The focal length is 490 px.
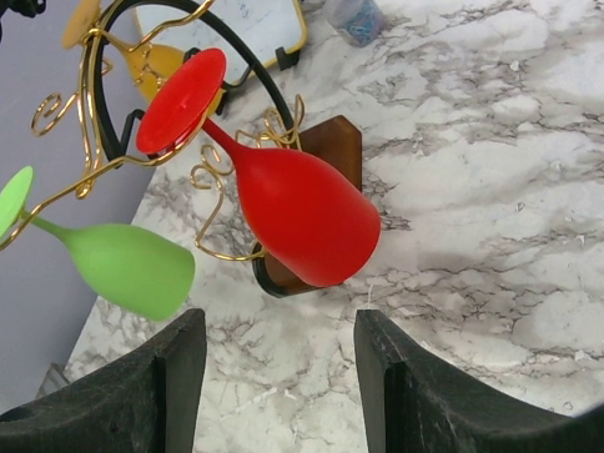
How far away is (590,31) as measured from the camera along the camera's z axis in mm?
444

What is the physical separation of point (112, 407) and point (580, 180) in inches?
16.29

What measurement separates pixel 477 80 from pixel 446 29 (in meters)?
0.092

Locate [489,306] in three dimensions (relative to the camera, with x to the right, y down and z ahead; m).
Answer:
(0.155, 0.066, 0.401)

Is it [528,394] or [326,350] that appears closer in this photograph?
[528,394]

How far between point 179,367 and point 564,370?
13.04 inches

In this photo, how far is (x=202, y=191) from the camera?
2.460 feet

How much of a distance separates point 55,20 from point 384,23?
1.663 feet

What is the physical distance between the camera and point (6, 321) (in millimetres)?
788

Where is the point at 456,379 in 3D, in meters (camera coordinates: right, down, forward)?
(0.028, 0.028, 0.088)

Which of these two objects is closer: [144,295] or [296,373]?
[144,295]

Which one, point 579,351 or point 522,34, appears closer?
point 579,351

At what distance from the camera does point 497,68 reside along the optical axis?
0.493 metres

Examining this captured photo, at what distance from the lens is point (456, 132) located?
0.493 m

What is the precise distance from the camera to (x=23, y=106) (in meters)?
0.757

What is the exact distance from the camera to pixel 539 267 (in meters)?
0.388

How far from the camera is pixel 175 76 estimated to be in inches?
12.11
